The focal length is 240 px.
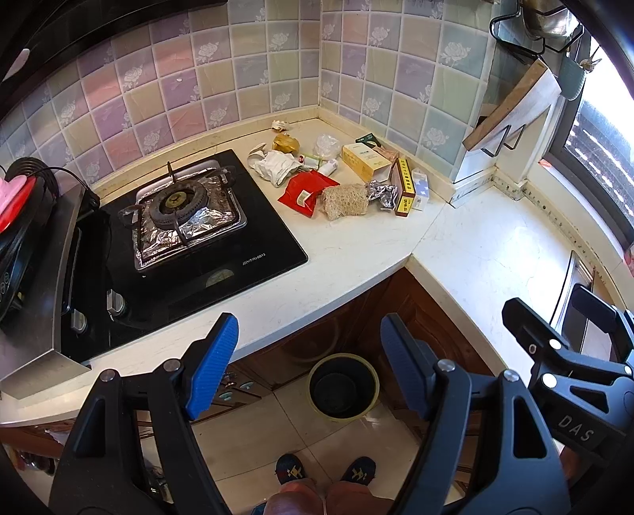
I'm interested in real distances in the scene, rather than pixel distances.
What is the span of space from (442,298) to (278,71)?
0.709 m

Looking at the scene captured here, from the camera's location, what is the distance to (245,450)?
73.3 cm

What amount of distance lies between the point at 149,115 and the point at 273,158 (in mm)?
388

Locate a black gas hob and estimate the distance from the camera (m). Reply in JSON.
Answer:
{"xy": [186, 238], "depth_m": 0.379}

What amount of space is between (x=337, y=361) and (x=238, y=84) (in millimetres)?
935

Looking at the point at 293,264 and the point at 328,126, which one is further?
the point at 328,126

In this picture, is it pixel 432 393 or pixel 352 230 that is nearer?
pixel 432 393

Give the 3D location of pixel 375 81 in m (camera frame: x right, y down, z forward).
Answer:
(0.159, -0.420, 0.482)

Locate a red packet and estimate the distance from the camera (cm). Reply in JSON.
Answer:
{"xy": [307, 189], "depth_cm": 42.8}

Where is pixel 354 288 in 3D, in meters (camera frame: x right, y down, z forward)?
(0.063, 0.053, 0.347)

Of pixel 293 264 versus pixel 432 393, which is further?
pixel 293 264

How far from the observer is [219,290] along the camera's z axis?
0.332 m

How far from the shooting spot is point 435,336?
0.409m

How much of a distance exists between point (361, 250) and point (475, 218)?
0.976 feet

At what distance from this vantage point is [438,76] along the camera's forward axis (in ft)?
1.116

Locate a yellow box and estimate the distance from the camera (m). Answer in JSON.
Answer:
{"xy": [363, 160], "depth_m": 0.485}

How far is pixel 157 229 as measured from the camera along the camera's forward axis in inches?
15.65

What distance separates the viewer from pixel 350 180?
0.505 m

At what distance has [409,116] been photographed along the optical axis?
0.462 metres

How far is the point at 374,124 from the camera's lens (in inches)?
22.28
